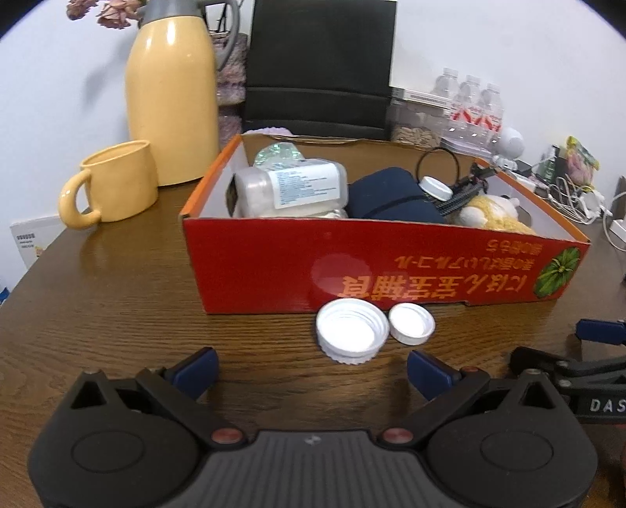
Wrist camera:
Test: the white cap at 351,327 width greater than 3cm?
Yes
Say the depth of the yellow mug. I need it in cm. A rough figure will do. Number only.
25
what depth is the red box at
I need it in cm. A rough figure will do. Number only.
15
